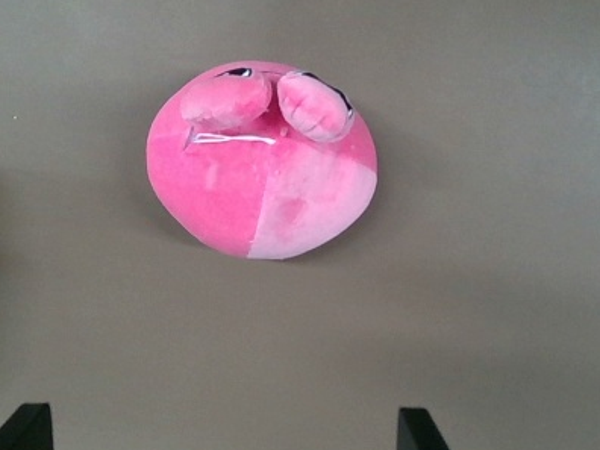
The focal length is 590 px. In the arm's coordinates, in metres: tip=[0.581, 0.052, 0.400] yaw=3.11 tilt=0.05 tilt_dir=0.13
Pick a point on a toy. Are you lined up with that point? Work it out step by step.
Toy: pixel (261, 159)
Where the gripper would land: (273, 240)
Offset right in the picture ~ -0.007 m
Offset up in the picture ~ 0.062 m
Picture right, in the arm's axes = (cos(yaw), sin(yaw)) = (cos(3.11), sin(3.11)) = (-1.000, 0.032)
Picture up, in the arm's axes = (-sin(yaw), cos(yaw)) = (-0.032, -1.000)
Move = offset right * picture right + offset up * picture up = -0.007 * (-1.000, 0.032) + 0.062 * (-0.032, -1.000) = (0.005, -0.062) m
Target = tip + move = (0.581, 0.052) + (0.005, -0.062) = (0.586, -0.010) m
Length of the move = sqrt(0.005**2 + (-0.062)**2) = 0.062 m
Lined up (within 0.02 m)? 0.062 >= 0.02, so no
